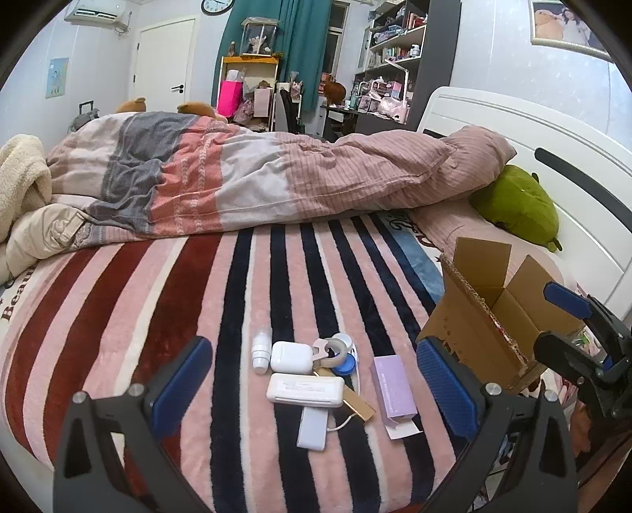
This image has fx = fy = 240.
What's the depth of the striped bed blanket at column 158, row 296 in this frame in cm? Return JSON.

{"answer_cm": 31.7}

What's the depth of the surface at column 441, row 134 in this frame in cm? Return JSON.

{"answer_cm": 106.3}

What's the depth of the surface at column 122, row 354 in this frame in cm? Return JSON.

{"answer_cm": 22.6}

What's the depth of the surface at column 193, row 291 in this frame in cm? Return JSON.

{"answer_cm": 34.4}

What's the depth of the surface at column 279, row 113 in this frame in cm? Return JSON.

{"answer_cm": 164.8}

